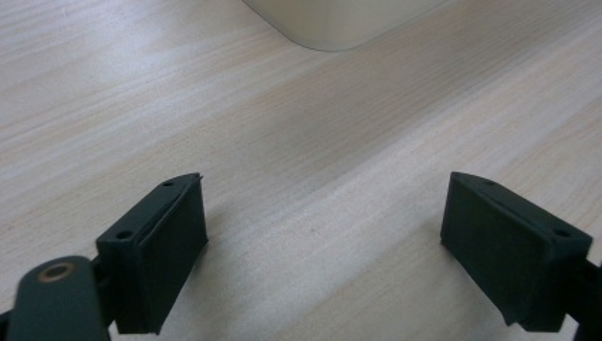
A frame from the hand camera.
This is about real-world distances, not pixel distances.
What is the distance between the spot at <148, 303> and the spot at <134, 122>, measured point to point?
8.9 centimeters
the depth at the tub @ <334, 24>? (Use 'N/A' if it's out of view.)
13.2 centimeters
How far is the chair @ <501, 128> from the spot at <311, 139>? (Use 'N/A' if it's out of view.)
N/A
Depth check: which is nearer the camera, the spot at <568, 37> or the spot at <250, 290>?
the spot at <250, 290>
